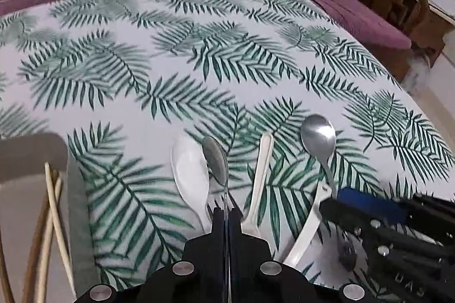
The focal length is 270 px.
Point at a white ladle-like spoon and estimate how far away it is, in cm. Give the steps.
Position in the image: (189, 167)
Opposite edges: (177, 187), (208, 180)
Span in the image = √((208 - 177)² + (187 - 180)²) = 32 px
True span ≈ 2.7 cm
Depth = focal length × true span / span in the image = 270 × 2.7 / 32 = 22.8 cm
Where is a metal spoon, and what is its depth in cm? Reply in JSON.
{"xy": [318, 138], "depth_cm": 25.9}
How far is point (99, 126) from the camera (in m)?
0.245
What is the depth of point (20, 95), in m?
0.254
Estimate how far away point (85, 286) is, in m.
0.128
